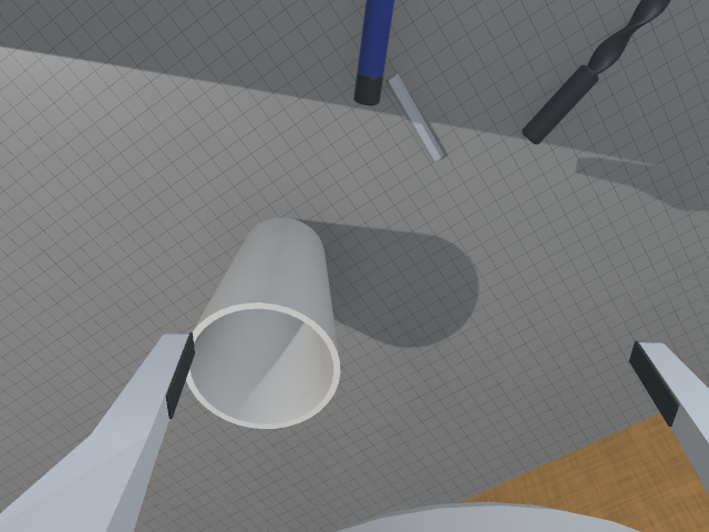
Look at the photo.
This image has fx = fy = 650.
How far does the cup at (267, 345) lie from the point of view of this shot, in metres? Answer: about 0.347 metres
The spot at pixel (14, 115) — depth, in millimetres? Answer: about 342 millimetres
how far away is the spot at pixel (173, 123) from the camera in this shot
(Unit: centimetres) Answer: about 34.5 centimetres
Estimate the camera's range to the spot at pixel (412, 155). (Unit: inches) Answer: about 13.9 inches
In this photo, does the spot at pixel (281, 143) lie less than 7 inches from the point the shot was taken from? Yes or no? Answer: no
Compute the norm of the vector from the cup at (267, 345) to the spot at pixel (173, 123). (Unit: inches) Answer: about 5.1 inches
